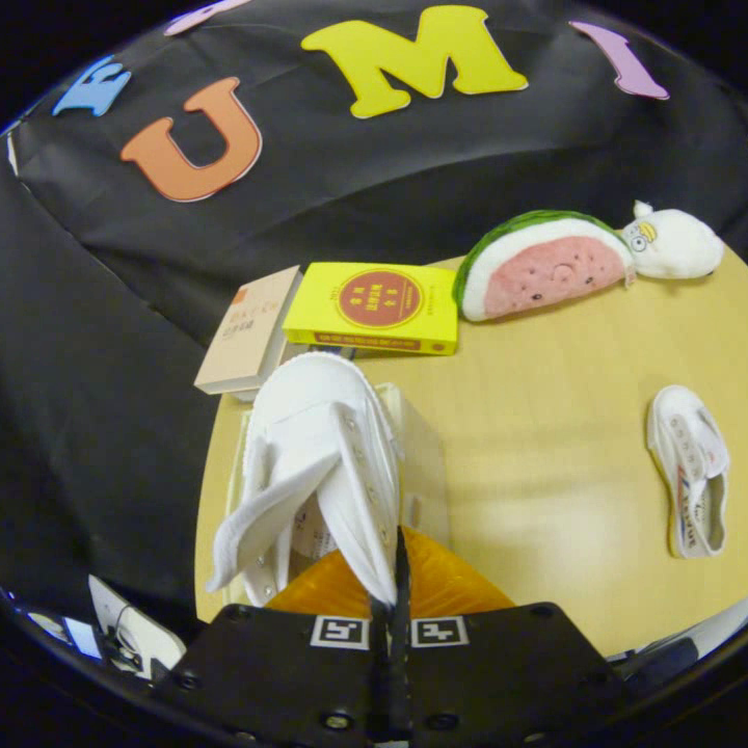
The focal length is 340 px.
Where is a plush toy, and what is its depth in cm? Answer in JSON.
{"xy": [552, 256], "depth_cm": 40.9}
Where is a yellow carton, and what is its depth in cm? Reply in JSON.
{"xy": [368, 304], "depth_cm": 50.8}
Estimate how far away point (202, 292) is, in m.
0.78
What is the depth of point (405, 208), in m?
0.63
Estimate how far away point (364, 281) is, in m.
0.54
